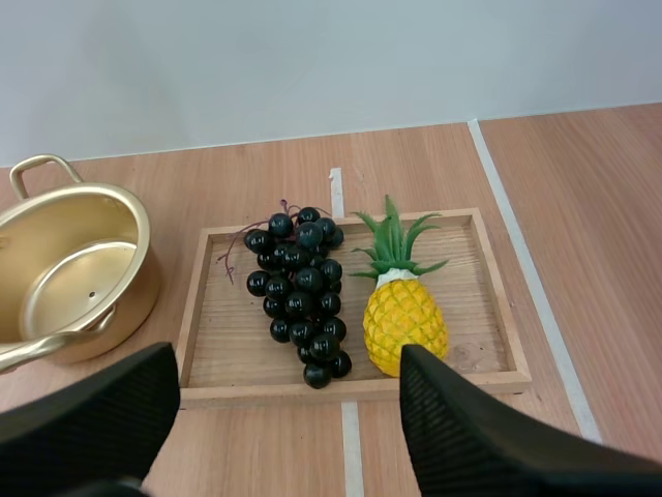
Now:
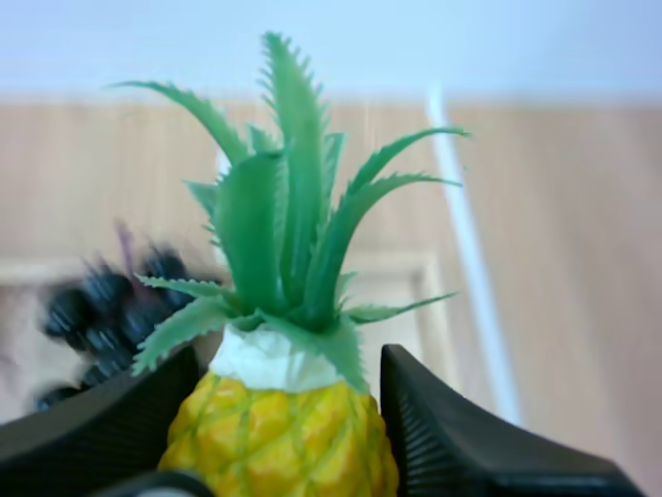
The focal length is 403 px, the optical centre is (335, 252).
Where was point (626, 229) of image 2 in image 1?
[640, 143]
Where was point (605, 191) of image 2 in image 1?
[620, 118]
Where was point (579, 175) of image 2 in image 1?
[595, 110]
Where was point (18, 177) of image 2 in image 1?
[167, 163]
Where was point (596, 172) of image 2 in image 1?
[610, 105]
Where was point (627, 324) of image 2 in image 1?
[644, 210]
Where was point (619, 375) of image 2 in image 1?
[638, 245]
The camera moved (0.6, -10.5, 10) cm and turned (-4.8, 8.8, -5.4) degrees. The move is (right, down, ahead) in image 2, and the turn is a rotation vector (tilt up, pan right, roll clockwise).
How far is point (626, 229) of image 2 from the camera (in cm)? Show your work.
In image 1: (640, 143)
Lens distortion: small
Without the rotation = (640, 143) rotated by (4.8, -8.8, 5.4) degrees = (567, 143)
Parallax in y = 143 - 229 = -86 px
Pixels from centre = 143 - 252 = -109 px
Depth = (focal length · move down - pixels from centre · move ahead) / parallax = (403 · (-10.5) - (-109) · 10) / (-86) = (-4231.5 - (-1090)) / (-86) = -3141.5 / (-86) = 36.5 cm
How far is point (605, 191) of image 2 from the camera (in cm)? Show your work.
In image 1: (620, 118)
Lens distortion: small
Without the rotation = (620, 118) rotated by (4.8, -8.8, 5.4) degrees = (554, 117)
Parallax in y = 117 - 191 = -74 px
Pixels from centre = 117 - 252 = -135 px
Depth = (focal length · move down - pixels from centre · move ahead) / parallax = (403 · (-10.5) - (-135) · 10) / (-74) = (-4231.5 - (-1350)) / (-74) = -2881.5 / (-74) = 38.9 cm
